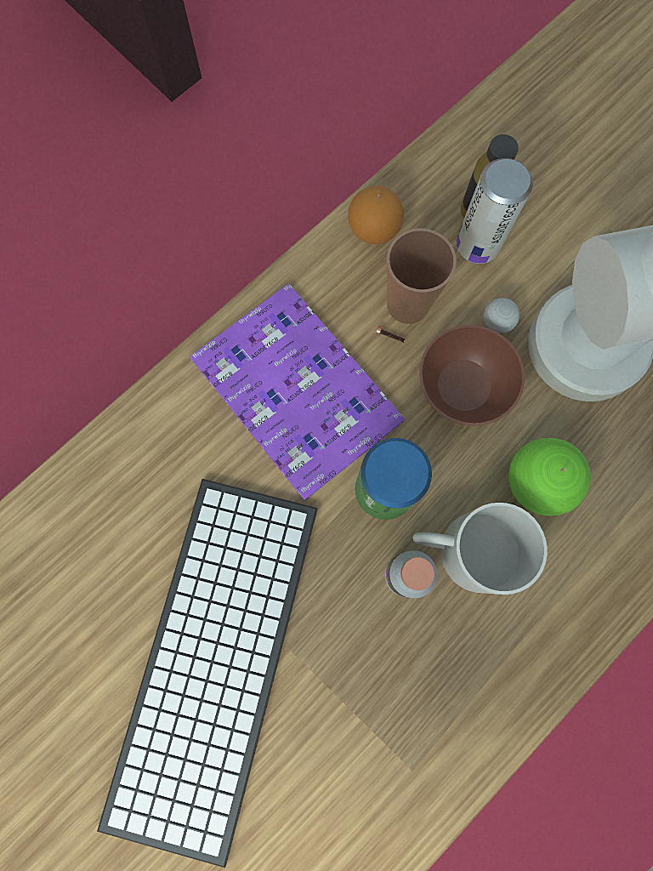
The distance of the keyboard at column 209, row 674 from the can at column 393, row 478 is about 28.1 centimetres.
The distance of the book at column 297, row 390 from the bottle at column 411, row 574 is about 24.7 centimetres.
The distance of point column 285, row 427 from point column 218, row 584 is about 18.3 centimetres.
